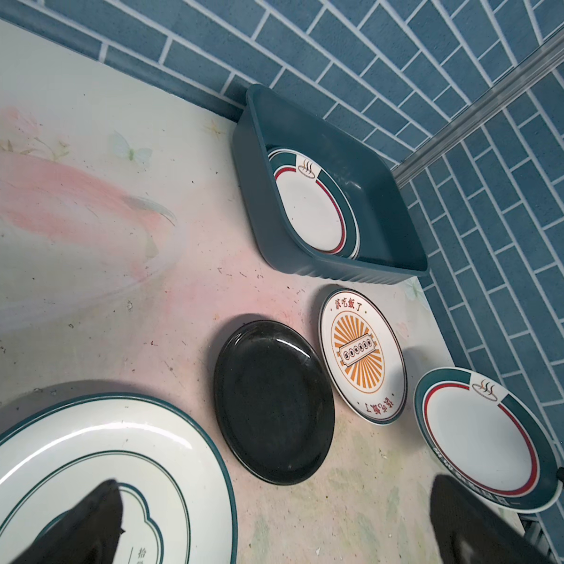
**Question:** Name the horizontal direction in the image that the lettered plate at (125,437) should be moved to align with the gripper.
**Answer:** right

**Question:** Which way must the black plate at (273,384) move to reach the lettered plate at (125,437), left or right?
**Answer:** left

